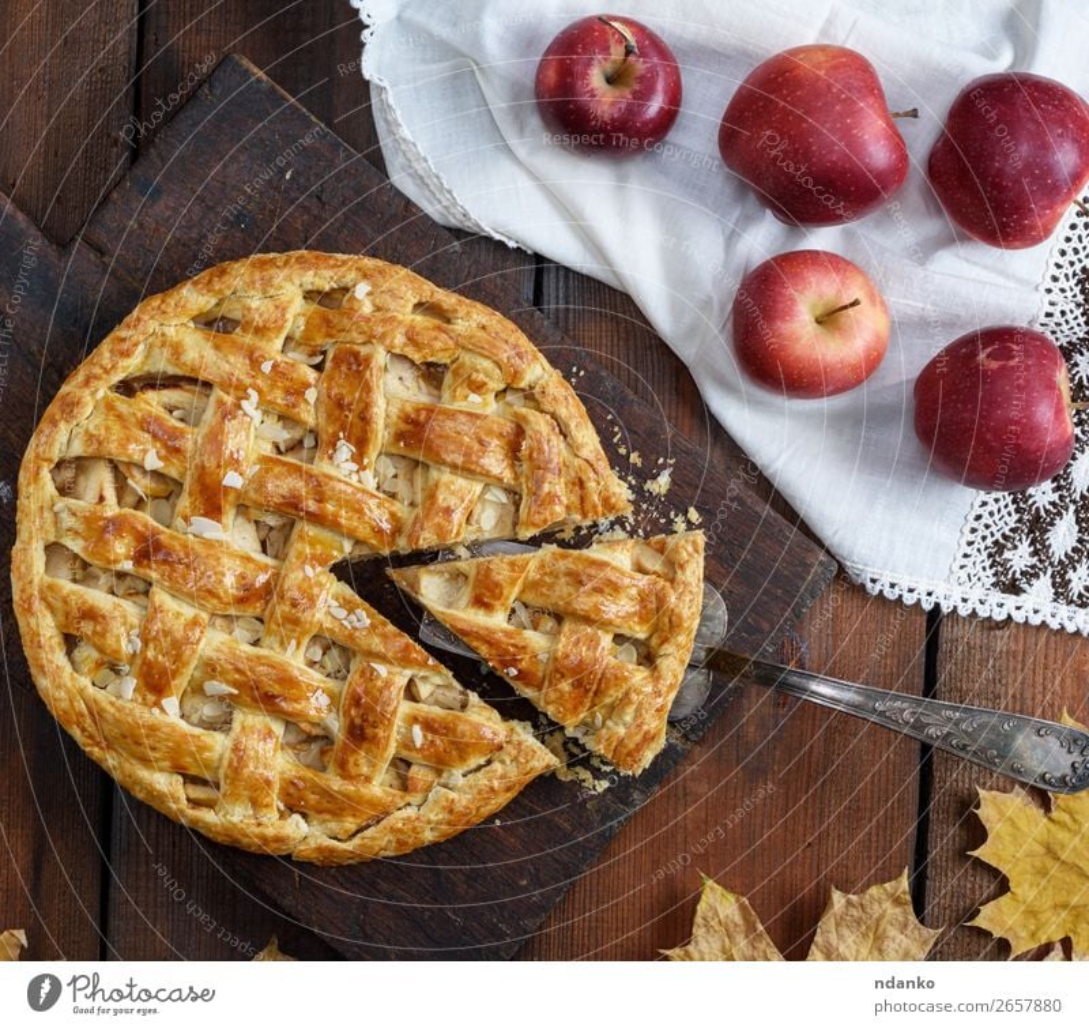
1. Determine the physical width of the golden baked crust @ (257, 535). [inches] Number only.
9.5
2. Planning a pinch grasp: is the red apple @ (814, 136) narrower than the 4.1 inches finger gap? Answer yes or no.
yes
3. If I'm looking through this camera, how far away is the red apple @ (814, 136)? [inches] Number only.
27.0
